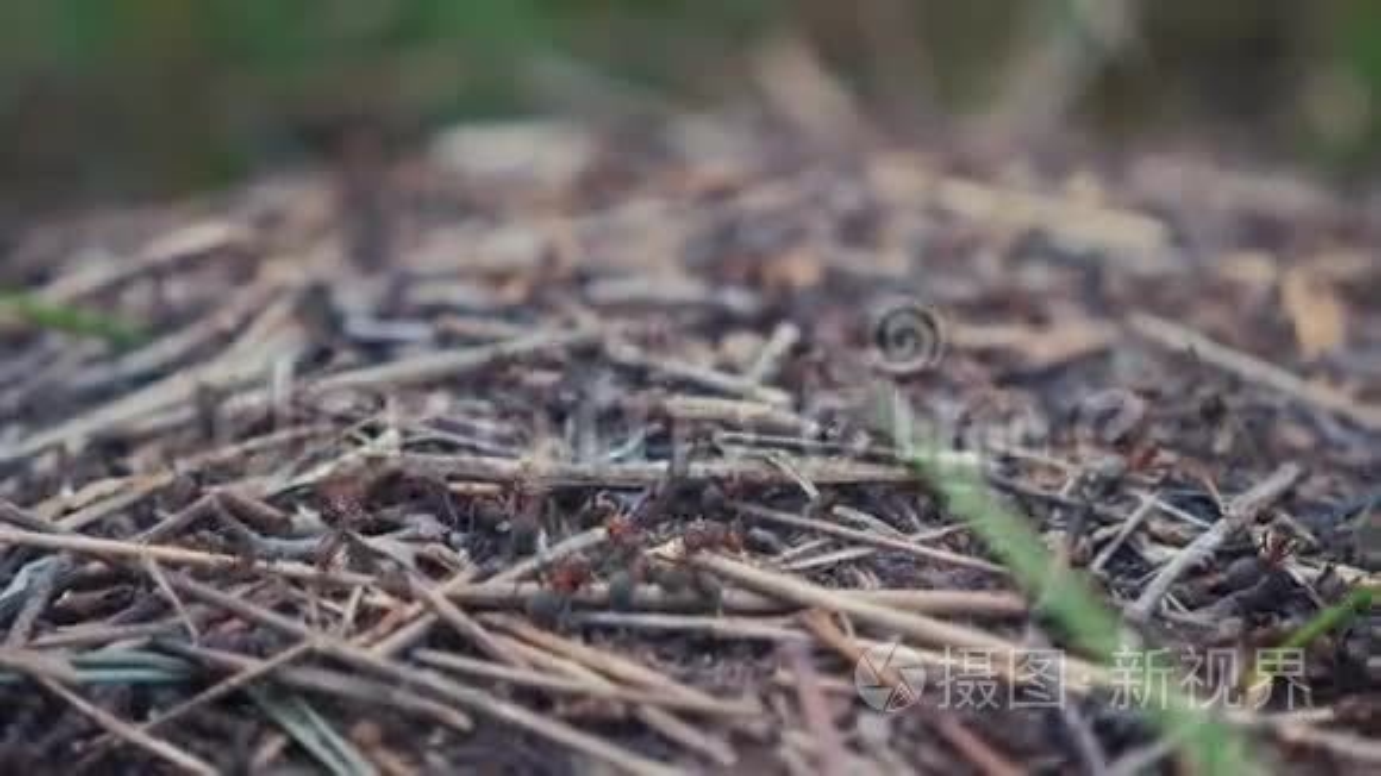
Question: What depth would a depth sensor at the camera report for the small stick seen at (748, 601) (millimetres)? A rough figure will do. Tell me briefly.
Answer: Looks like 261 mm.

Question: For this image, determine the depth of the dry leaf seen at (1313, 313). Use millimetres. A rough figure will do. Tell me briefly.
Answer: Approximately 352 mm.

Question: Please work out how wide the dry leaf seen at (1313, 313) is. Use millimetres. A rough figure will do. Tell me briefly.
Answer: Around 7 mm, I'd say.

